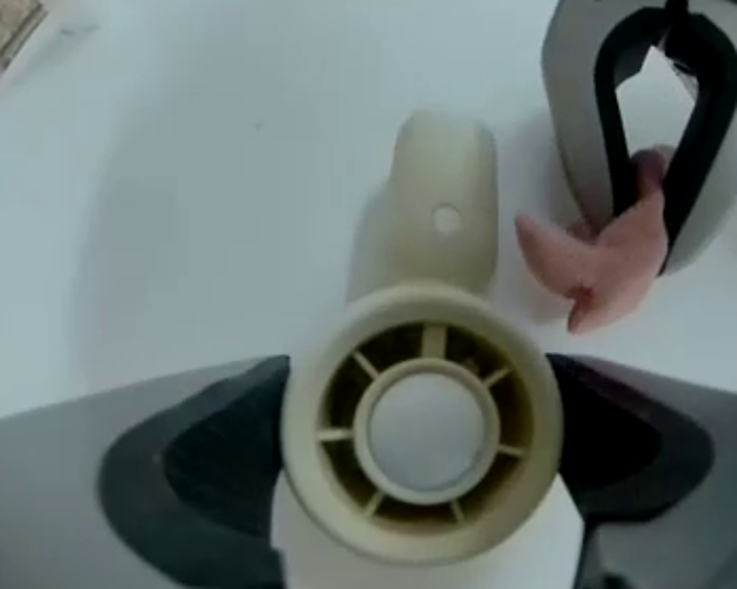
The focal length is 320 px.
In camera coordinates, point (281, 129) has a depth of 13.9 cm.
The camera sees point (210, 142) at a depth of 13.8 cm.
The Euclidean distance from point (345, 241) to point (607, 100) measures 11.5 cm.
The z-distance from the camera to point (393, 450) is 8.4 cm.
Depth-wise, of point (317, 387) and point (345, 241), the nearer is point (317, 387).
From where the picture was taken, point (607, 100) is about 7.7 cm away.
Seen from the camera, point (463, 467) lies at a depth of 8.2 cm.
